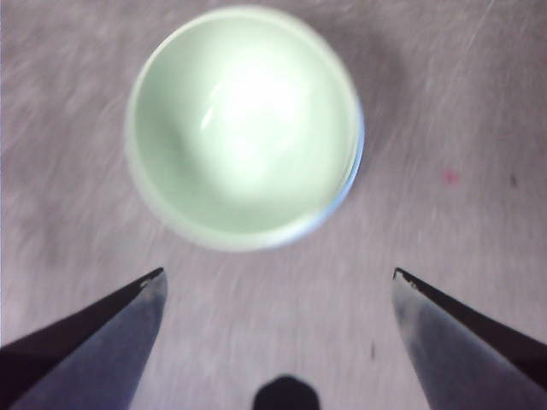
Compute the depth of the bowls located at x=244, y=127 in camera coordinates. In cm, please. Answer: 30.3 cm.
What depth does the camera see the spot at x=150, y=78 at (cm)? Answer: 23.1 cm.
Ranking the spot at x=82, y=268 and the spot at x=230, y=84 by distance from the camera, which comes out farther? Answer: The spot at x=82, y=268.
